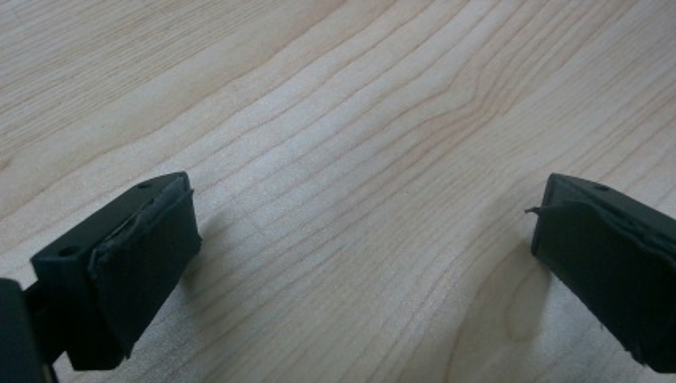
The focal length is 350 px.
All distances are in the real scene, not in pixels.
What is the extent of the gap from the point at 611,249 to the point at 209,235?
0.093 metres

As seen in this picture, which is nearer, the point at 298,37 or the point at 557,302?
the point at 557,302

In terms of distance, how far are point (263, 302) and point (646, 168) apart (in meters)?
0.120

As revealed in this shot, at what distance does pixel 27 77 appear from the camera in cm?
11.8

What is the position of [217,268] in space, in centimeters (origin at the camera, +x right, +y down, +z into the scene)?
(-3.2, 2.1, 9.3)

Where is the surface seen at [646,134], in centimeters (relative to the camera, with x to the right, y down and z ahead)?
(9.9, -1.8, 11.0)

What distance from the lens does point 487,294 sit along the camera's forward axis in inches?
3.57

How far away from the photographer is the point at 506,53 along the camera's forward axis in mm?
122

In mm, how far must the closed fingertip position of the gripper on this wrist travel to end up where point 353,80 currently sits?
45

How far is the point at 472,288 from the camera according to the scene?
91 mm

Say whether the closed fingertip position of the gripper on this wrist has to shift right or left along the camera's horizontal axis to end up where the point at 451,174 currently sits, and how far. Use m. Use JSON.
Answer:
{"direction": "right", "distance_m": 0.024}

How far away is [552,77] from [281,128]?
0.094 metres

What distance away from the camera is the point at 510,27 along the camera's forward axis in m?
0.127

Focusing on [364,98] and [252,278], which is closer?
[252,278]

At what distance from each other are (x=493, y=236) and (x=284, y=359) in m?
0.065

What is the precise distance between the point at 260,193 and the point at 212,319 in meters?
0.036

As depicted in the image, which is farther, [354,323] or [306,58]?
[306,58]

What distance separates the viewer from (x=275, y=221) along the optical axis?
0.098 metres

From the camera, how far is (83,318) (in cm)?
5.5

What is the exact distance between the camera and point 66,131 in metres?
0.109

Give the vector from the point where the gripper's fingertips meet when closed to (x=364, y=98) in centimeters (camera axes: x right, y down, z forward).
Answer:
(-0.1, -3.7, 0.2)

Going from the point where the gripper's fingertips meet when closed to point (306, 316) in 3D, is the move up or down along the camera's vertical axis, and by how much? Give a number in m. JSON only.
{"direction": "down", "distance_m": 0.026}

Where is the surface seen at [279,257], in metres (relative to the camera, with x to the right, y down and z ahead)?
(-0.015, 0.018, 0.094)

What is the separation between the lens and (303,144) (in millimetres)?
108
